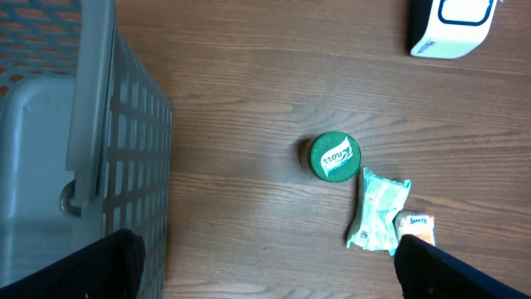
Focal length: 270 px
What's the left-right separation from the fingertips to the green-lidded jar at (330, 157)?
Options: 80 mm left | 80 mm right
80 mm right
From the wrist cam's point of view, where is the grey basket at (85, 111) relative to the gripper's aim, horizontally and vertically?
Options: 100 mm right; 26 mm up | 100 mm left; 26 mm up | 100 mm right; 26 mm down | 100 mm left; 26 mm down
100 mm left; 26 mm up
How far away along the pointing direction is the green-lidded jar at (330, 157) from the gripper fingertips?
Options: 227 mm | 113 mm
227 mm
